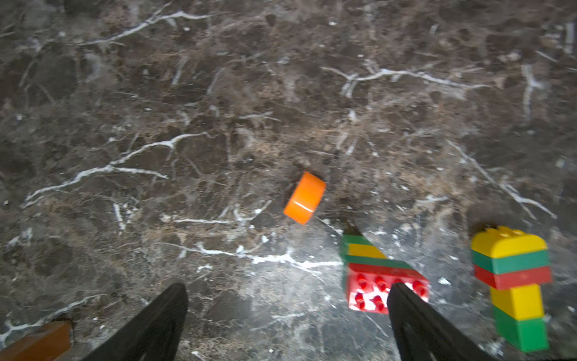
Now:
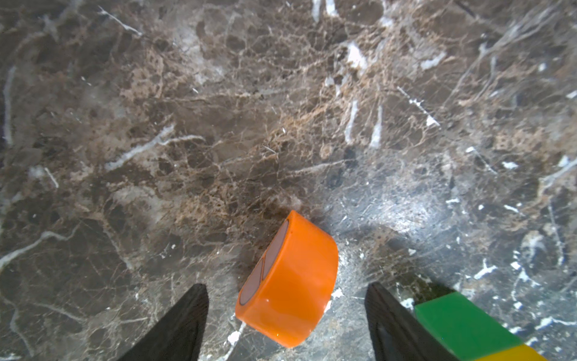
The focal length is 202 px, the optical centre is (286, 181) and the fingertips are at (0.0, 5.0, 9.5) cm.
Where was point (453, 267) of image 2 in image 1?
[365, 223]
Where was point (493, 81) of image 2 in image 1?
[407, 148]
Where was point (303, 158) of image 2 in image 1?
[317, 147]
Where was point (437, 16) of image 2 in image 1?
[390, 113]
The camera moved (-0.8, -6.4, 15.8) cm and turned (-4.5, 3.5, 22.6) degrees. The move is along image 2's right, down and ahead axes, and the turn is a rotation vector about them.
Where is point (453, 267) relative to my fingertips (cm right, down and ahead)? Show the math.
Same point in image 1: (365, 223)
Lens distortion: small
Corrected for the turn = (365, 223) rotated by (4.5, -3.5, -22.6) degrees = (358, 176)
Disparity in x = 358 - 453 = -95 px
Pixels from centre = 358 - 286 = 72 px
Depth = (focal length * move right - pixels from centre * move ahead) / disparity = (202 * (-0.8) - 72 * 15.8) / (-95) = (-161.6 - 1137.6) / (-95) = -1299.2 / (-95) = 13.7 cm
Right of the camera ≈ 11.4 cm
Down from the camera ≈ 5.5 cm
From the fingertips = (right, down, depth) - fingertips = (11.4, 5.5, 13.7) - (0.0, 5.0, 9.5) = (11.4, 0.5, 4.2) cm
Would the fingertips close on that exact spot? no
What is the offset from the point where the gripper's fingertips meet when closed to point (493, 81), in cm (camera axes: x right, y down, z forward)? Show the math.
Same point in image 1: (407, 148)
Lens distortion: small
Corrected for the turn = (407, 148) rotated by (4.5, -3.5, -22.6) degrees = (369, 92)
Disparity in x = 369 - 493 = -124 px
Pixels from centre = 369 - 286 = 83 px
Depth = (focal length * move right - pixels from centre * move ahead) / disparity = (202 * (-0.8) - 83 * 15.8) / (-124) = (-161.6 - 1311.4) / (-124) = -1473 / (-124) = 11.9 cm
Right of the camera ≈ 12.3 cm
Down from the camera ≈ -5.5 cm
From the fingertips = (right, down, depth) - fingertips = (12.3, -5.5, 11.9) - (0.0, 5.0, 9.5) = (12.3, -10.5, 2.4) cm
Would the fingertips close on that exact spot? no
